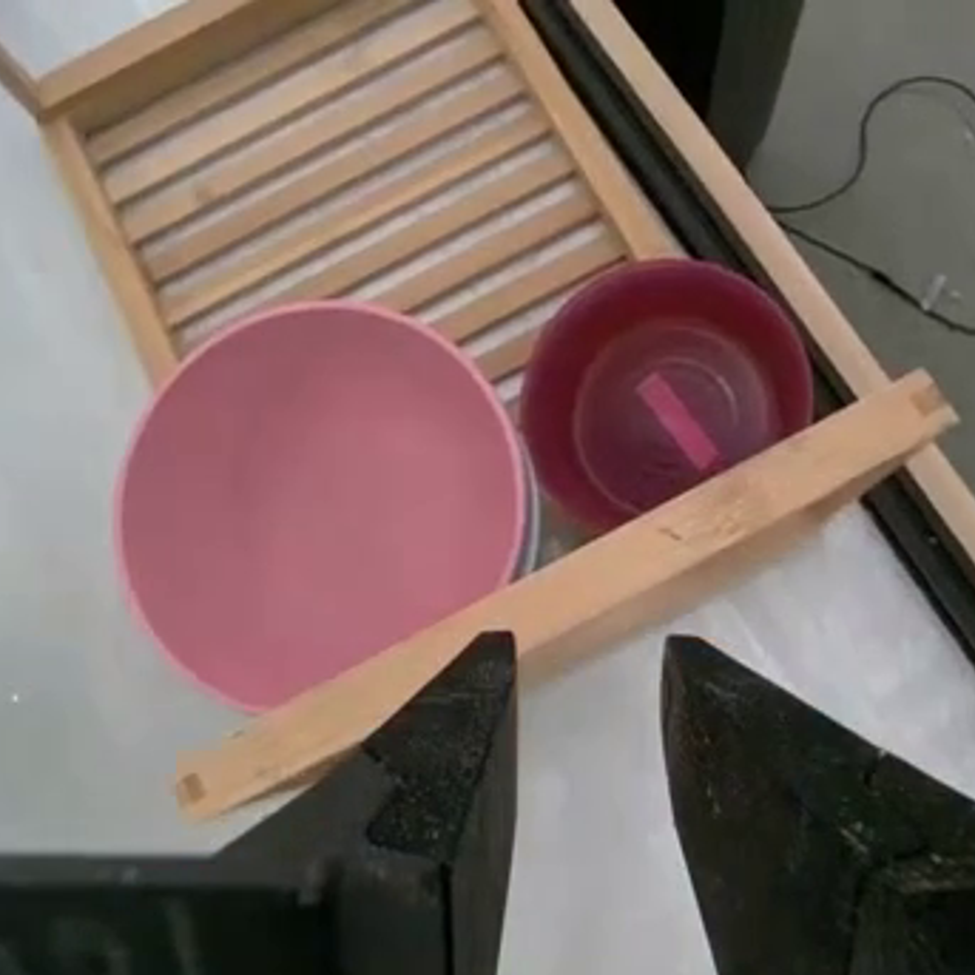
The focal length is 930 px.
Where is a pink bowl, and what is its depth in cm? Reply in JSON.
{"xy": [319, 501], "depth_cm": 35.2}
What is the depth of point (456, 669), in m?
0.09
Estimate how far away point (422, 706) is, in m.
0.08
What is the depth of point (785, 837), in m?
0.07
